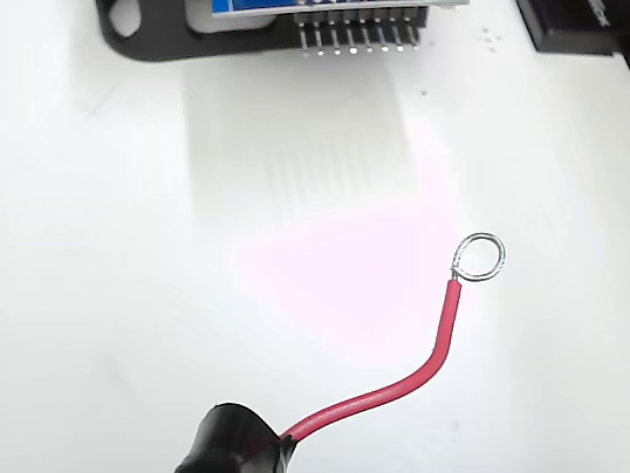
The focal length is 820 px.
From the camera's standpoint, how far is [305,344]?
281 mm

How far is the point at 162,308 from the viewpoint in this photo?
0.286m

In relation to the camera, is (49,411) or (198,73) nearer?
(49,411)

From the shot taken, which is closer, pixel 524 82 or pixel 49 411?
pixel 49 411

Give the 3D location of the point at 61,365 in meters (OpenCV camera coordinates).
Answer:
(-0.091, 0.046, 0.272)

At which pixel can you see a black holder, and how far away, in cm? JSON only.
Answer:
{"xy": [158, 27], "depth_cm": 33.1}

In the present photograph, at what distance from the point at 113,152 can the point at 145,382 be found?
10.1 cm

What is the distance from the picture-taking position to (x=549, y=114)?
1.114 ft

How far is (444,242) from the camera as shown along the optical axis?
0.303 meters

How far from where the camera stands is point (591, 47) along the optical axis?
35.9 centimetres

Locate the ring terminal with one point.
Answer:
(478, 258)

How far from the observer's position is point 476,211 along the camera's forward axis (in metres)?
0.311

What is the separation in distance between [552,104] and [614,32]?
0.056m

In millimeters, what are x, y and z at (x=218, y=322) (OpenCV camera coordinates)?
(-34, 30, 284)

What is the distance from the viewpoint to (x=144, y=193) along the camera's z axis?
311 millimetres

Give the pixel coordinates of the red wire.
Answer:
[403, 381]

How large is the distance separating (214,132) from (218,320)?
3.29 inches

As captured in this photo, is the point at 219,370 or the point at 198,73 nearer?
the point at 219,370

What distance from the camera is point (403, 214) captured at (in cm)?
30.9

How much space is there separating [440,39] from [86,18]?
0.169 metres
